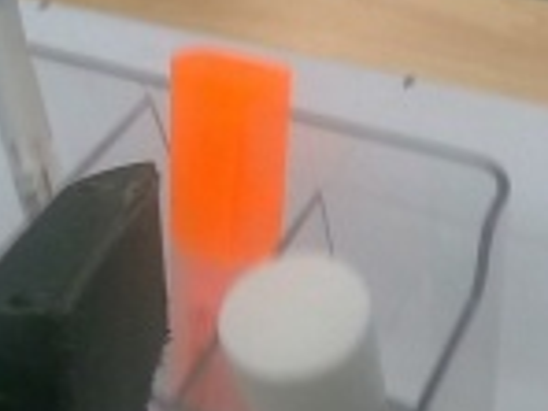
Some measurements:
Roughly how much farther back than pixel (149, 124) is pixel (409, 87)?
1: 8.0 inches
2: 5.4 inches
=> 2
From this vantage point, how far off is pixel (131, 98)?
1: 1.1 inches
2: 3.9 inches
3: 2.0 inches
4: 7.4 inches
=> 4
Distance of pixel (49, 390) from camera < 7 inches?
1: No
2: Yes
=> 2
In this picture, how far from the camera is pixel (523, 290)?
1: 9.7 inches
2: 4.9 inches
3: 6.9 inches
=> 1
I want to know how far pixel (309, 175) is from the camera.
1: 6.8 inches
2: 4.4 inches
=> 1
Need depth of pixel (479, 349) from the camera.
1: 9.7 inches
2: 6.0 inches
3: 25.0 inches
4: 15.6 inches
=> 2
distance from pixel (523, 290) to pixel (409, 87)?
1: 1.2 inches
2: 2.3 inches
3: 4.3 inches
=> 3
